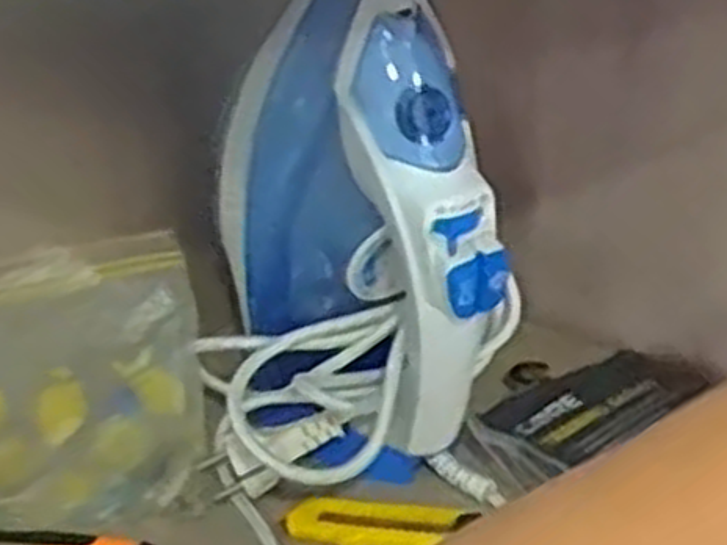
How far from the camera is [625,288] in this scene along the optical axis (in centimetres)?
71.3

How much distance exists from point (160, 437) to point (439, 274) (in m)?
0.193

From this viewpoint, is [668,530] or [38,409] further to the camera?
[38,409]

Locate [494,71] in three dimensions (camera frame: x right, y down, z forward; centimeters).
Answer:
(6.8, -10.5, 60.4)

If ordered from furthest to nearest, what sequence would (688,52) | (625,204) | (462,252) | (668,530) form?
(625,204), (688,52), (462,252), (668,530)

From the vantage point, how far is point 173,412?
0.610m

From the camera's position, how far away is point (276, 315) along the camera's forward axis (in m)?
0.598

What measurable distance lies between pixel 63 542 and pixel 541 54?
341 millimetres

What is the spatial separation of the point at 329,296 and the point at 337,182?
7.6 cm

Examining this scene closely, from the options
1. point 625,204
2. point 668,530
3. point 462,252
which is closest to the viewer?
point 668,530

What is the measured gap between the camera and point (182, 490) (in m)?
0.592

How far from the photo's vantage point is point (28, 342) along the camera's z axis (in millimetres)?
581

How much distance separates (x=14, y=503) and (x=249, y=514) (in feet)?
0.402

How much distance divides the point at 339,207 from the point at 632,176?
19.4 cm

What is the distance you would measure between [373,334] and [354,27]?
16.8 cm

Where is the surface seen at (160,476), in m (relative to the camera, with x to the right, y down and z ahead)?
(-0.105, 0.105, 0.596)

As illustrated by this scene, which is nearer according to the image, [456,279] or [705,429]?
[705,429]

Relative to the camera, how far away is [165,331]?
1.961ft

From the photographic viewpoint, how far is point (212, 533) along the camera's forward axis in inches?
23.15

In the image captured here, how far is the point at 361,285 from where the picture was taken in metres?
0.565

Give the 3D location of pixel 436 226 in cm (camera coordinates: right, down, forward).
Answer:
(3.1, -2.0, 49.7)

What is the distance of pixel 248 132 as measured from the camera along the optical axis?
0.553 m

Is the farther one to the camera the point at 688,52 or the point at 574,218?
the point at 574,218
